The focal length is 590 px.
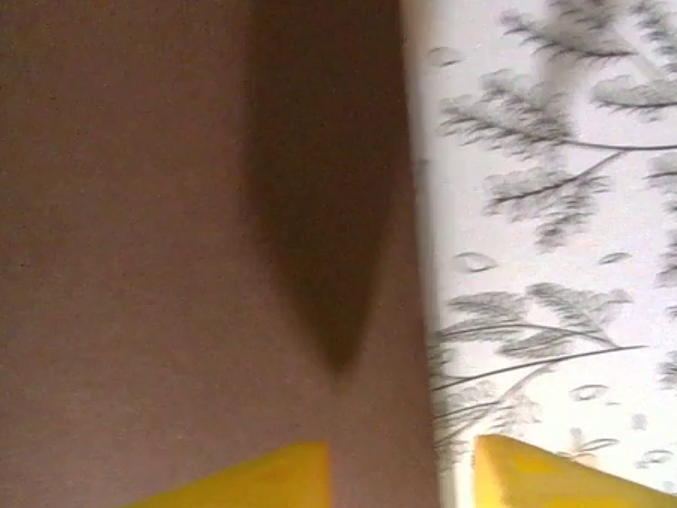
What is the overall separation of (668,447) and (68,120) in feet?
0.427

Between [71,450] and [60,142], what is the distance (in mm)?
50

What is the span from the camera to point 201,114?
9.6 centimetres

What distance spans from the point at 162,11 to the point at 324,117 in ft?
0.098

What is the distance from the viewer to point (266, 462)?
0.085 metres

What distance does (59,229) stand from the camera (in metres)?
0.096

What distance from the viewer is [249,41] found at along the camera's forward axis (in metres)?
0.096

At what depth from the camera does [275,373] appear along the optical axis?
0.104 meters

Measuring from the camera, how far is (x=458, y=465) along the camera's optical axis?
111mm

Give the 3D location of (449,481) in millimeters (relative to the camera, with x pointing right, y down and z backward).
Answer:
(22, 44, -112)

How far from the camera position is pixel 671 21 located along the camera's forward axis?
0.105m

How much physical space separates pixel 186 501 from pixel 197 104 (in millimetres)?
59

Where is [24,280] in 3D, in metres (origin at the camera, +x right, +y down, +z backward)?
(-0.049, 0.004, -0.096)

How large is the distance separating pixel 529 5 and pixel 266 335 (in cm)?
7.5

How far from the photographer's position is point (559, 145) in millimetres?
106

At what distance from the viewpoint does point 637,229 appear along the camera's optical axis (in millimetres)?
110

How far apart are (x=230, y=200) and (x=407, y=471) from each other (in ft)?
0.196

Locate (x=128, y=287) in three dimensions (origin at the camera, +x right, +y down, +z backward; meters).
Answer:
(-0.034, 0.006, -0.099)
